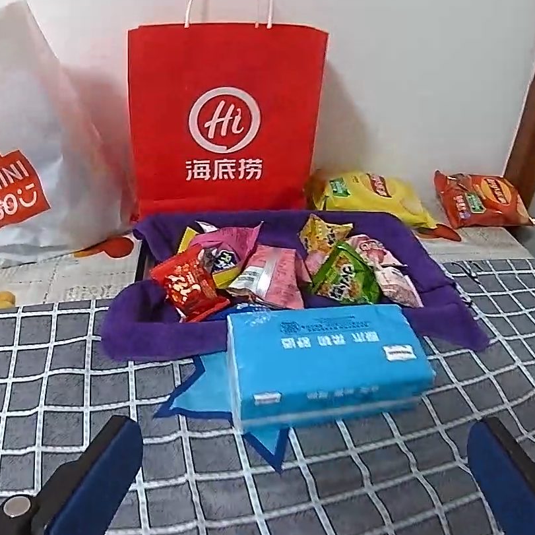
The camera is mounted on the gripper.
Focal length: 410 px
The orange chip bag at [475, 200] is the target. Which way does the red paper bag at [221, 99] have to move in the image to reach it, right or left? right
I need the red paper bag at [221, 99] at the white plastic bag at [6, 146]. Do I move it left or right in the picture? left
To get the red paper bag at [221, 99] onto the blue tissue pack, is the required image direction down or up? down
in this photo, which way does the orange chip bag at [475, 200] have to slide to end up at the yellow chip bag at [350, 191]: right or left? left
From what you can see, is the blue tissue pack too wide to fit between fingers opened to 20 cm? No.
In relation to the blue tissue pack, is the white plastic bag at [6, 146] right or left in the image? left
